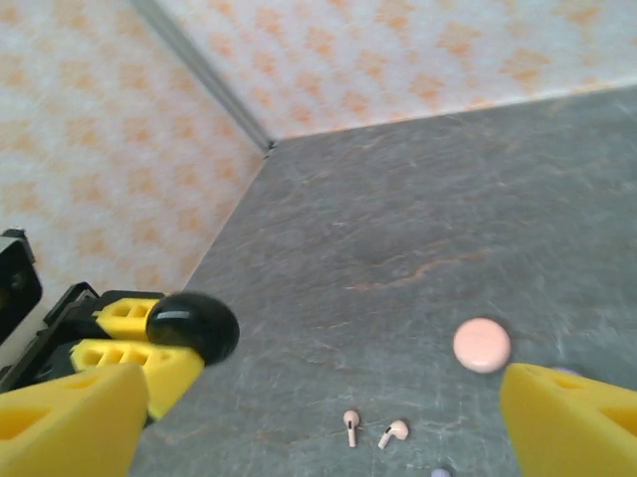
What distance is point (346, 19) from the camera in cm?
57.5

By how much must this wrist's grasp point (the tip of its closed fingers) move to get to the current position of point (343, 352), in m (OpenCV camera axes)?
(0.024, 0.100, 0.354)

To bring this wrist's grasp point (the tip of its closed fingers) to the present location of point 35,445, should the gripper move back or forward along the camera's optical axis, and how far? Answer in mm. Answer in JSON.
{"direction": "back", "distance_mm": 34}

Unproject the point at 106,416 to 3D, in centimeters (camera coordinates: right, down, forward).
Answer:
(-4.4, 3.7, 7.8)

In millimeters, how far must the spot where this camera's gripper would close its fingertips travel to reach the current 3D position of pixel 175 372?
134

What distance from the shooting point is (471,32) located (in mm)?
507

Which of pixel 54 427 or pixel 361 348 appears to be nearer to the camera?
pixel 54 427

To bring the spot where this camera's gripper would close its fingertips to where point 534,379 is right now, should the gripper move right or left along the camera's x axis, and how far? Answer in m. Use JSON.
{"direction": "right", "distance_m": 0.044}

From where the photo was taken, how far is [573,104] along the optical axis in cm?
47.6

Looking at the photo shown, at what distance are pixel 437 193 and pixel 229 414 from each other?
0.39 meters

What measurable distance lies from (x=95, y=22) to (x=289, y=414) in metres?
0.71

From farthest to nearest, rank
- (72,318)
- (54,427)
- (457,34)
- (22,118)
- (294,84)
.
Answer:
(294,84) > (22,118) > (457,34) > (72,318) > (54,427)

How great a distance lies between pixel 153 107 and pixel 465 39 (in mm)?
566

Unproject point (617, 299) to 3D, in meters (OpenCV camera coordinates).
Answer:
(0.251, 0.055, 0.327)

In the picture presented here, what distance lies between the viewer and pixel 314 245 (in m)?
0.59

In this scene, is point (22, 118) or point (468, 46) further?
point (22, 118)

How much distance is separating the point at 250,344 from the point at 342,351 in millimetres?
154

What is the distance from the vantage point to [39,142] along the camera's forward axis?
61.7cm

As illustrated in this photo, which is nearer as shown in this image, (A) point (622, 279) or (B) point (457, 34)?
(A) point (622, 279)

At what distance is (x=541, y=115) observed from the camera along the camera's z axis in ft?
1.62

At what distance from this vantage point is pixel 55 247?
641mm

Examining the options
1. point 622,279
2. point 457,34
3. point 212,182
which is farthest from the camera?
point 212,182

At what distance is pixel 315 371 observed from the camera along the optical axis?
0.45 meters

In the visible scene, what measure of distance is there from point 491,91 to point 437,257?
283 mm

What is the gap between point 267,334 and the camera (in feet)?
1.74

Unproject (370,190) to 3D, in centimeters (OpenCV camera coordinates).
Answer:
(7.3, -6.8, 59.2)

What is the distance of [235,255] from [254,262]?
6.1 cm
